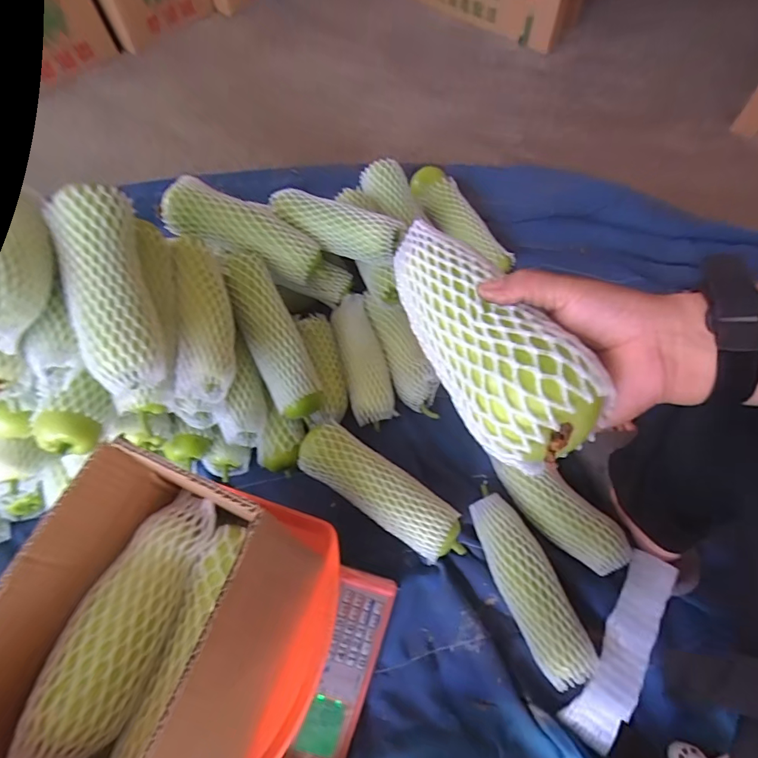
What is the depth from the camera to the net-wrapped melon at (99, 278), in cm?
50.3
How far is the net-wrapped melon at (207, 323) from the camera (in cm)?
59.1
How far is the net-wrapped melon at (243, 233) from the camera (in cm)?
67.3
